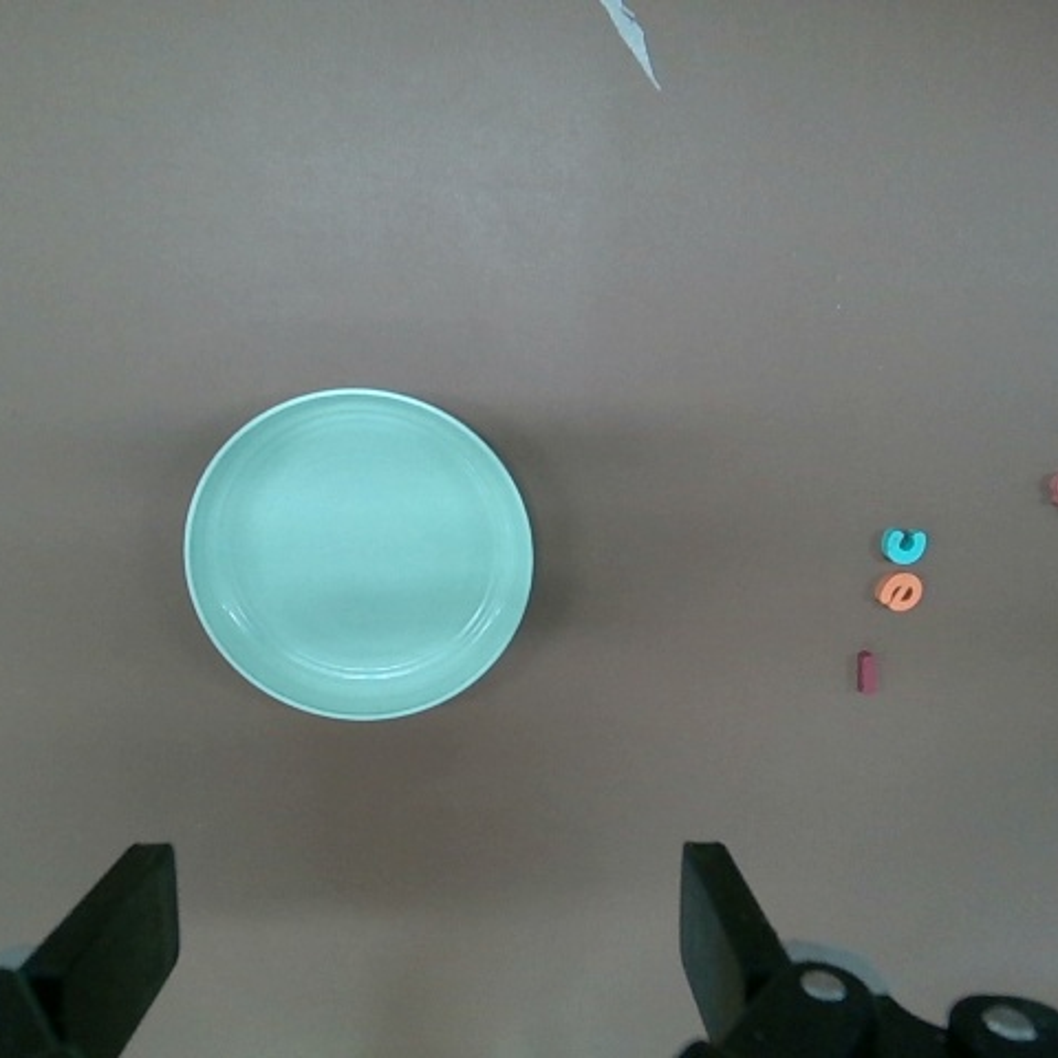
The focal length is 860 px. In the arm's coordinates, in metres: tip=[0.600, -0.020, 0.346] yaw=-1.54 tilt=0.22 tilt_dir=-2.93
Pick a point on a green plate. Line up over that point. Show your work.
Green plate: pixel (358, 534)
Going straight down, the gripper lands at: (441, 467)
Error right in the picture ≈ -0.051 m
Error up in the picture ≈ -0.039 m
Picture right, in the arm's axes = (cos(yaw), sin(yaw)) = (cos(-1.54), sin(-1.54)) = (0.031, -1.000)
Picture up, in the arm's axes = (-sin(yaw), cos(yaw)) = (1.000, 0.031)
Move = error right × picture right + error up × picture up = -0.051 × (0.031, -1.000) + (-0.039) × (1.000, 0.031) = (-0.041, 0.050) m
Target = tip + move = (0.600, -0.020) + (-0.041, 0.050) = (0.559, 0.030) m
Distance to move = √((-0.041)² + 0.050²) = 0.065 m
Already lined up (within 0.02 m)? 0.065 ≥ 0.02, so no
